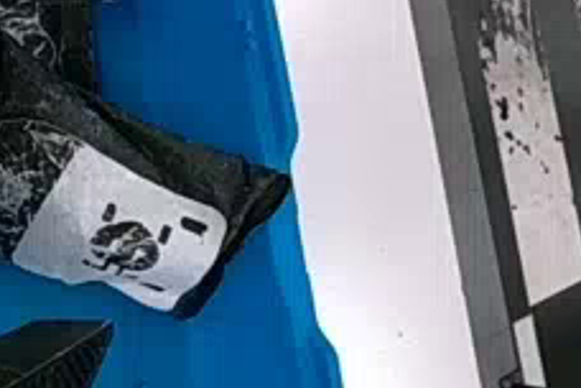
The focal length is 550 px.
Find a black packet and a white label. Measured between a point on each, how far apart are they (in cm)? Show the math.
Black packet: pixel (47, 185), depth ≈ 19.0 cm
White label: pixel (123, 233), depth ≈ 20.3 cm
Difference across the image ≈ 2.9 cm
Depth difference = 20.3 - 19.0 = 1.3 cm
Straight-line distance = sqrt(difference across the image^2 + depth difference^2) = sqrt(2.9^2 + 1.3^2) = 3.2 cm
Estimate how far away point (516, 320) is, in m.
1.665
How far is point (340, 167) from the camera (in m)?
0.341
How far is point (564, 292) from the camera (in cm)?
186.0
